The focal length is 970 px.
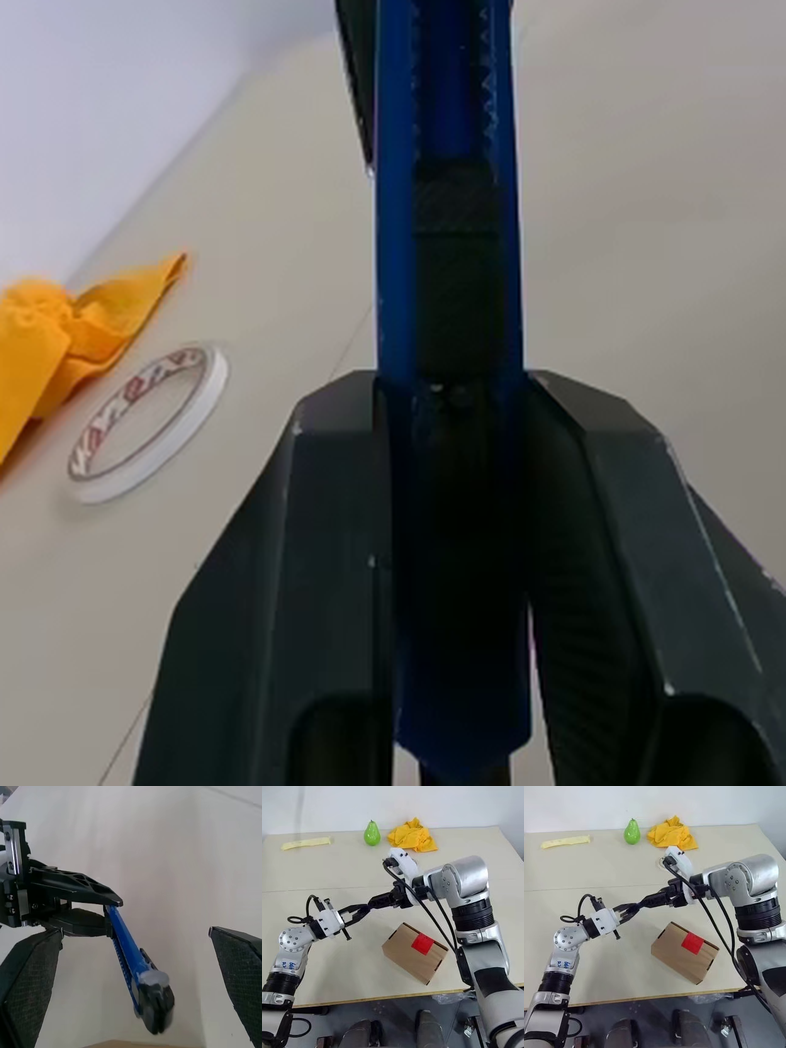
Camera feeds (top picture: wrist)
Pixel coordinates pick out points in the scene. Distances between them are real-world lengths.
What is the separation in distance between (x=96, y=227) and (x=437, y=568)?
0.70 metres

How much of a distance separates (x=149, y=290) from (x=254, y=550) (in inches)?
20.58

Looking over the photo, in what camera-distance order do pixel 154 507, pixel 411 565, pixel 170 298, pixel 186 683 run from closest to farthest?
pixel 186 683 < pixel 411 565 < pixel 154 507 < pixel 170 298

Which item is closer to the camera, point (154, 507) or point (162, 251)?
point (154, 507)

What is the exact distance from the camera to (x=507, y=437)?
0.283ft

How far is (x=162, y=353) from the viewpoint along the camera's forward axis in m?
0.51

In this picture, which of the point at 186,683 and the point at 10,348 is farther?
the point at 10,348

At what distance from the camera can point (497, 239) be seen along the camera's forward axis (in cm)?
9.0

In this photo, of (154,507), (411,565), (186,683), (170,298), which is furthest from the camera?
(170,298)

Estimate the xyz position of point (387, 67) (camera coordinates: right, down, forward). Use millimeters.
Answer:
(-1, -31, 90)

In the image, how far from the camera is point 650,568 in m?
0.06

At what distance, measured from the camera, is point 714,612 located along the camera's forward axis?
62 millimetres

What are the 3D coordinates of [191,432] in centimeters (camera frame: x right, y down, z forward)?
(-8.7, 1.7, 41.4)

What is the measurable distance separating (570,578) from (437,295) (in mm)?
30

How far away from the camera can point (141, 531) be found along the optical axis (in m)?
0.38

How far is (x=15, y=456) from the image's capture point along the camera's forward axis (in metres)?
0.54

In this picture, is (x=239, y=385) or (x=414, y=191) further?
(x=239, y=385)

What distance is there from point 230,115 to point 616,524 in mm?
834

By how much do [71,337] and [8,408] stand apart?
52 mm

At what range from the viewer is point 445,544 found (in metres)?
0.09

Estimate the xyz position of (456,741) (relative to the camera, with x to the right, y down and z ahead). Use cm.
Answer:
(0.6, 3.2, 8.9)

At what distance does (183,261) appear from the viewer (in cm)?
60.6
